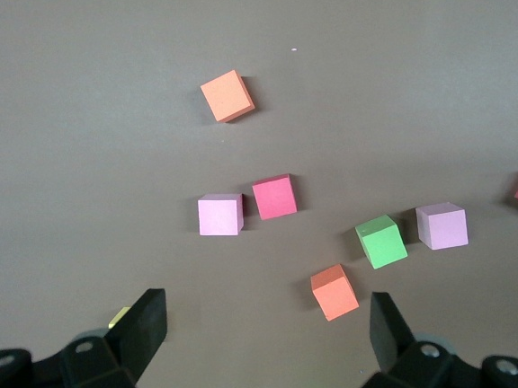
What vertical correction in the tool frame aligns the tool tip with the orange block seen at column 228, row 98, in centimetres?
up: 15.2
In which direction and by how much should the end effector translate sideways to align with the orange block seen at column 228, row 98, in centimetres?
left: 8.6
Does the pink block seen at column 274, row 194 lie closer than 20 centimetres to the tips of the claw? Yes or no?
no
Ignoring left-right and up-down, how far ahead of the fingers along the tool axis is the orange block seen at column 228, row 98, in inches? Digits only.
15.3
